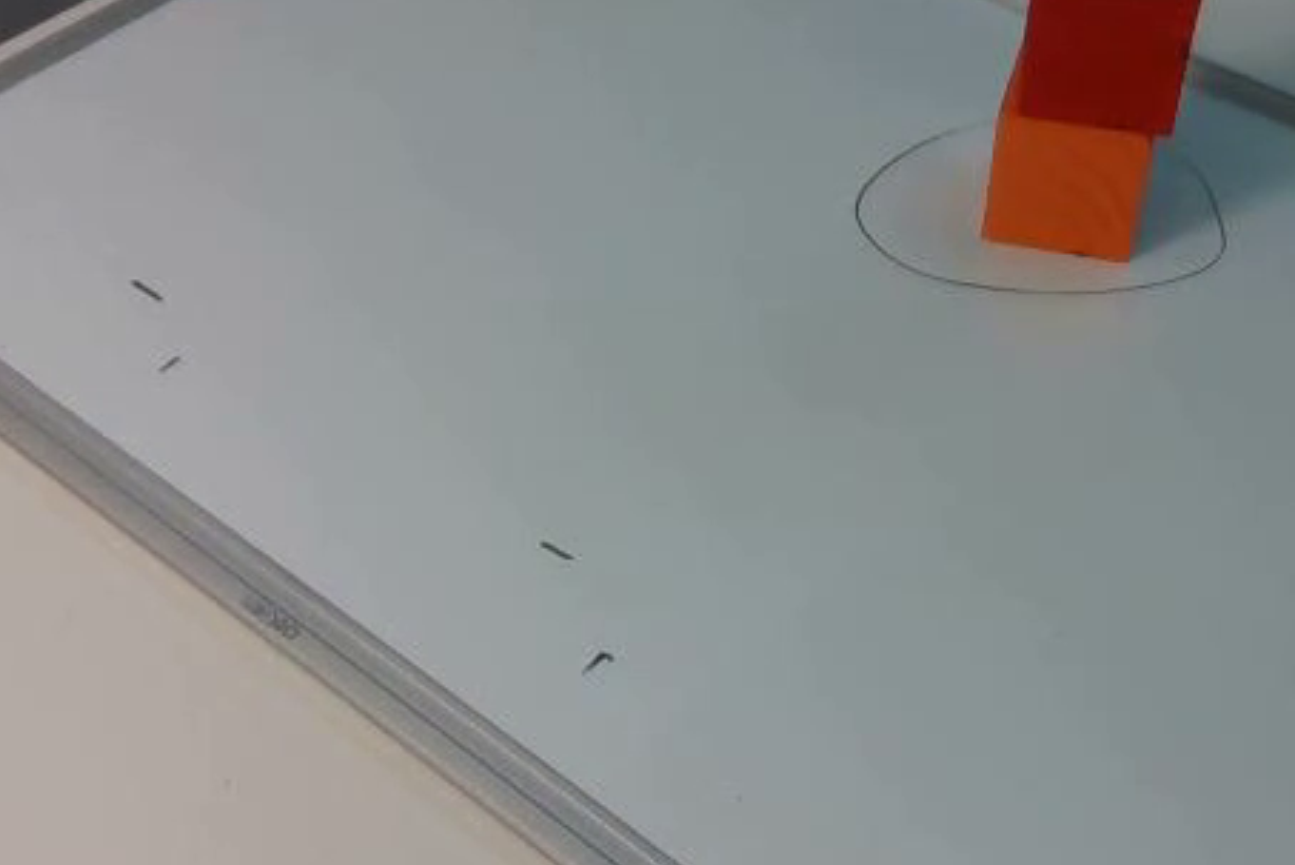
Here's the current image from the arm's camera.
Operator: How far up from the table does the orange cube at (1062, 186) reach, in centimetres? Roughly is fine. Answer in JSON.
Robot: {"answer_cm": 5}
